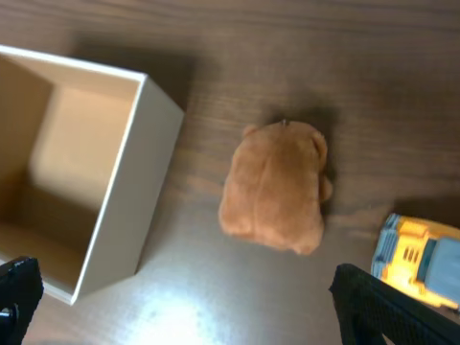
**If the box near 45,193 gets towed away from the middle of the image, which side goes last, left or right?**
right

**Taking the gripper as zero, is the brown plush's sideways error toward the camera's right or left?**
right

